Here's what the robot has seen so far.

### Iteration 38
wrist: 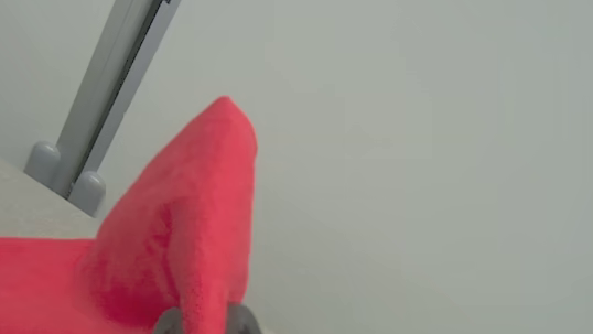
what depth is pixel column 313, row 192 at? 671 millimeters from the camera.
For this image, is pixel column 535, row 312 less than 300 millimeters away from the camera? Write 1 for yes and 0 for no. 0
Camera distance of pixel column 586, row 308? About 682 millimeters from the camera.

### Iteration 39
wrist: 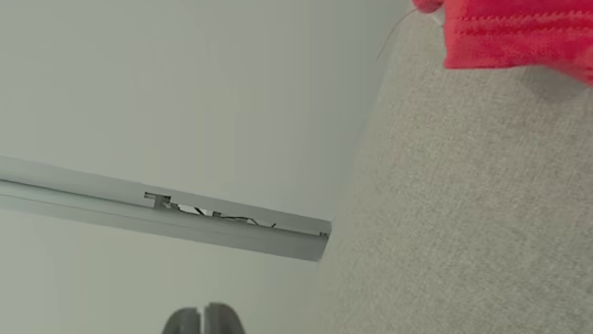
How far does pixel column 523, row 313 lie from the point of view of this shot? Roughly 205 millimeters.
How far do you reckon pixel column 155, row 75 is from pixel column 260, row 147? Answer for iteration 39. My estimate is 157 millimeters.
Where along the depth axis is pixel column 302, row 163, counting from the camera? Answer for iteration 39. Looks like 734 millimeters.
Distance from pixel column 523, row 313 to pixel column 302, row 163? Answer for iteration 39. Around 537 millimeters, point to point.
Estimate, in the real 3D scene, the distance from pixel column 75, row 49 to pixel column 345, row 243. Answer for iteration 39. Approximately 432 millimeters.
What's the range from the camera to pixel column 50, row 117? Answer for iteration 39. Depth: 649 millimeters.
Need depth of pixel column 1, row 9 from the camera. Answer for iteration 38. That's 639 millimeters.
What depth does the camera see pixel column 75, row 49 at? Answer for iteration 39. 639 millimeters or so.
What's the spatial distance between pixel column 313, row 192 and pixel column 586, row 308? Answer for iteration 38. Just about 345 millimeters.
